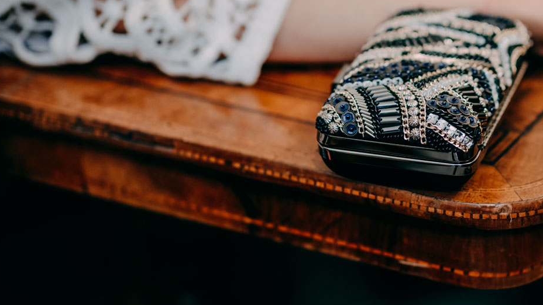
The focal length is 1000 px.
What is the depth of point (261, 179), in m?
0.694
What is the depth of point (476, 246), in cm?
66.5
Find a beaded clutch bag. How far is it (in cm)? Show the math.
Position in the image: (423, 94)
Opposite edges: (323, 158), (525, 29)
Span in pixels = √((525 - 323)² + (158 - 29)²) = 240 px
Physical span ≈ 15.5 cm
Depth = focal length × physical span / span in pixels = 1000 × 15.5 / 240 = 64.6 cm
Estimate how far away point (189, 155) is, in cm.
71.4
